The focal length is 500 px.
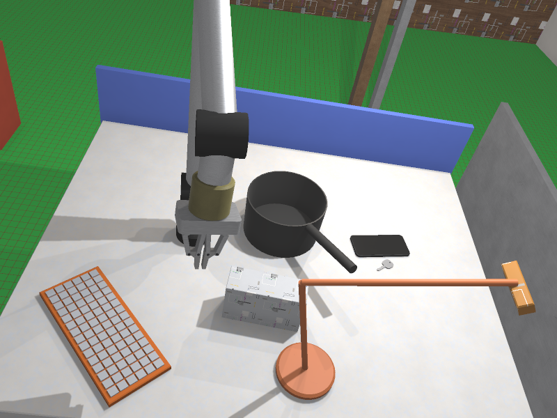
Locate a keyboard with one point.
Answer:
[104,335]

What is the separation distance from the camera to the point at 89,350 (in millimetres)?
970

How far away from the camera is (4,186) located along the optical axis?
2.210 metres

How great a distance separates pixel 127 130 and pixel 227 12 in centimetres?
85.4

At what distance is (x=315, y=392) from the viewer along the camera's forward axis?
0.979 metres

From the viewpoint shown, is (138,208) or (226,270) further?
(138,208)

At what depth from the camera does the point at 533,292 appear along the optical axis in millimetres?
1172

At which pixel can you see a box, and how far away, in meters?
(262, 299), 1.029 meters

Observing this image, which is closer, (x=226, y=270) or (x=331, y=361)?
(x=331, y=361)

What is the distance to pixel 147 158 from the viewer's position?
1.434 meters

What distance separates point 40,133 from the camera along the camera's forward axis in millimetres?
2507

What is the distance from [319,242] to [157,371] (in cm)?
43.8

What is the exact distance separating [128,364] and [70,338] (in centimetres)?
12.9

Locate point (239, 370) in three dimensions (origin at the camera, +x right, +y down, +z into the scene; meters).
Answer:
(-0.079, 0.324, 1.006)

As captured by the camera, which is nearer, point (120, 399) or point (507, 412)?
point (120, 399)

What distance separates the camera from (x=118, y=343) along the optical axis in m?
0.990

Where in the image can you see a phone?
(379, 245)

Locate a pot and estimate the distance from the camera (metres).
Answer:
[287,208], 1.368 metres

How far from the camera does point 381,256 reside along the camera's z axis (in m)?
1.293

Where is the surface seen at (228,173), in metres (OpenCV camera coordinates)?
(-0.073, -0.051, 0.730)

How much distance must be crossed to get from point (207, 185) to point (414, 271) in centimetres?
73.9
